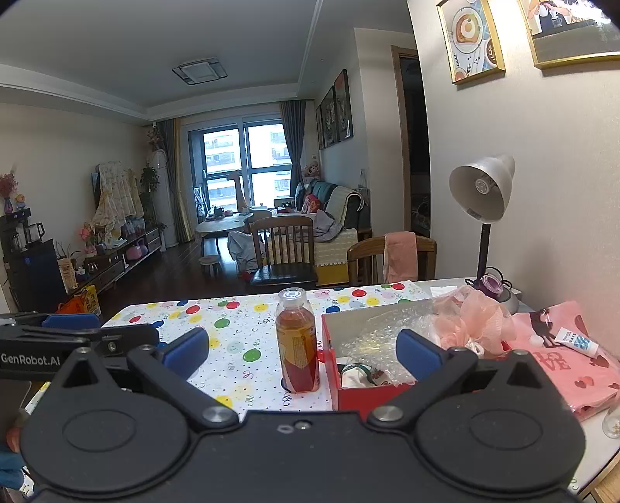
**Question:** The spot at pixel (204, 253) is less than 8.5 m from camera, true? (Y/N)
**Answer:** Y

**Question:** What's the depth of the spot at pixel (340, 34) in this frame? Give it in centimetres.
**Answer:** 191.3 cm

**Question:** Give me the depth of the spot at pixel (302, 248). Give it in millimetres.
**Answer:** 2127 mm

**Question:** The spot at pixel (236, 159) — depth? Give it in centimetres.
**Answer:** 480.5 cm

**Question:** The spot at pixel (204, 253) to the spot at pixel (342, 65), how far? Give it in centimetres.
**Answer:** 278.6 cm

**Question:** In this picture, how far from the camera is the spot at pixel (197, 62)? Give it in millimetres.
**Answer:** 2569 mm

